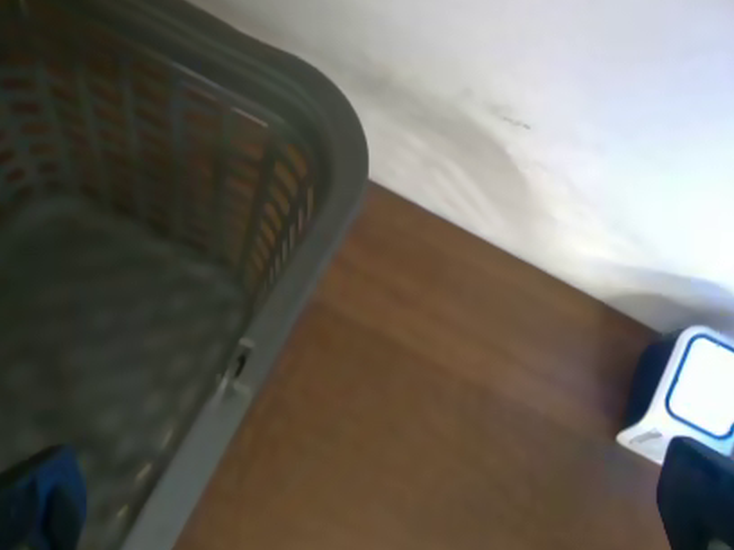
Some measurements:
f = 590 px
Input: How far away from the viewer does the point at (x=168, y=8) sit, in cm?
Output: Roughly 32.7 centimetres from the viewpoint.
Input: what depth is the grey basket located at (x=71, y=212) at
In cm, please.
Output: The depth is 52.2 centimetres.
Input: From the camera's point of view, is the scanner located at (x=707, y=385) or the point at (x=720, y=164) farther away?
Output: That's the scanner located at (x=707, y=385).
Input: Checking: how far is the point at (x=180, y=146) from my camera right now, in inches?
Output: Roughly 16.0 inches.
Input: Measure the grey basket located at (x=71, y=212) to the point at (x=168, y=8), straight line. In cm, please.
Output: I'd say 26.5 centimetres.
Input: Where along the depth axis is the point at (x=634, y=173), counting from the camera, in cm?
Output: It's about 48.4 centimetres away.
